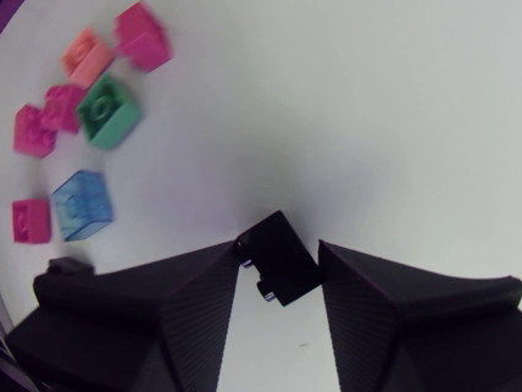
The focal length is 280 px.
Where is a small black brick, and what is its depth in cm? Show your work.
Position in the image: (283, 269)
Endpoints: (254, 226), (300, 295)
Apparent size = √((300 - 254)² + (295 - 226)²) = 83 px
True size ≈ 3.1 cm
Depth = focal length × true size / apparent size = 280 × 3.1 / 83 = 10.5 cm
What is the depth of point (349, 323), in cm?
6.7
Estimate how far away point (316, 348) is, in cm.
12.1
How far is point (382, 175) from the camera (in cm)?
12.8
